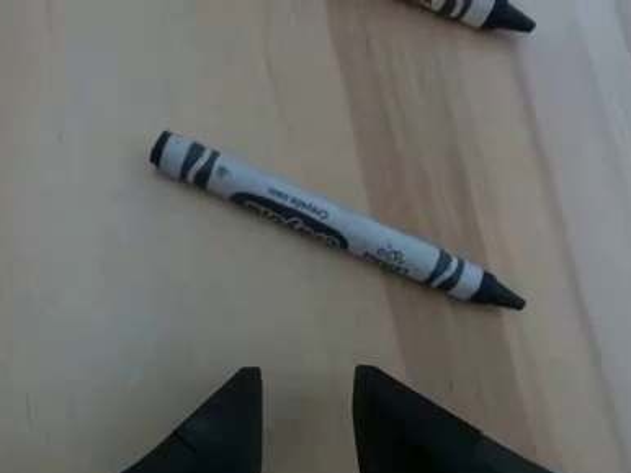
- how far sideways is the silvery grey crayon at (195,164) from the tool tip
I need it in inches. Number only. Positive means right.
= -0.9
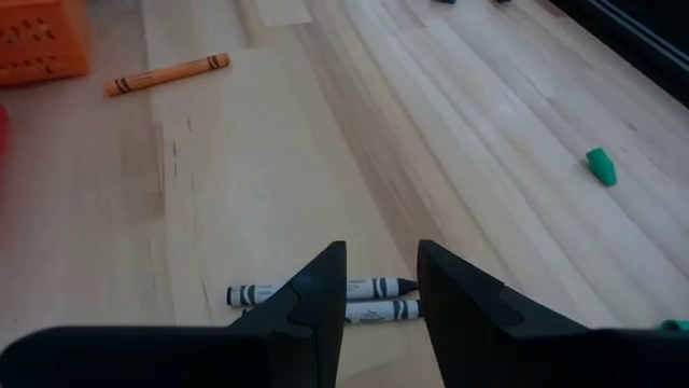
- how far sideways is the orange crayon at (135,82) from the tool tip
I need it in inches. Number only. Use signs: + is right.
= -6.0
